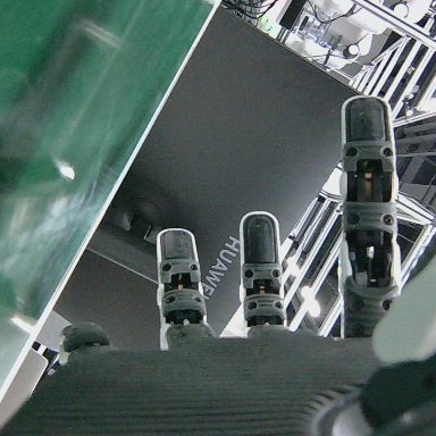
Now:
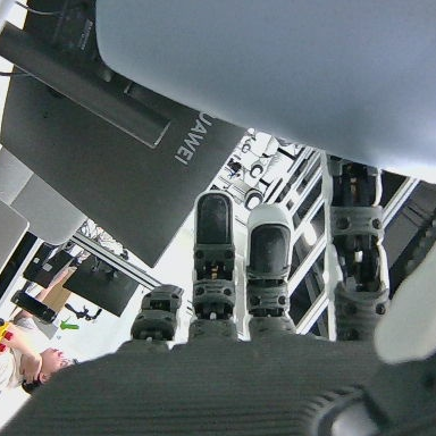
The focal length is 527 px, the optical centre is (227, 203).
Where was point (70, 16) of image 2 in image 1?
hidden
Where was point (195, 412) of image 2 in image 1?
on the gripper
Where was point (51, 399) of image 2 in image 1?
on the gripper
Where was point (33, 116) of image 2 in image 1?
hidden
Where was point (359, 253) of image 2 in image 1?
moved
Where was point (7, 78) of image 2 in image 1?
hidden
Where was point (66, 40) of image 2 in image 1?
hidden
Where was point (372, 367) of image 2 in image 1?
on the gripper
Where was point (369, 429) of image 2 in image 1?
on the gripper
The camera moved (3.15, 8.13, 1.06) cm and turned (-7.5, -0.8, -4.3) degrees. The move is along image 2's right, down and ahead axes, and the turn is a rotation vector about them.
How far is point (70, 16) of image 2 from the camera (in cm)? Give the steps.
Match in image 1: hidden, so can't triangulate
Estimated depth ≈ 62.9 cm
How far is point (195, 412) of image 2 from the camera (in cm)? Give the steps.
Match in image 1: it moves with the camera, so can't triangulate
Estimated depth ≈ 7.7 cm
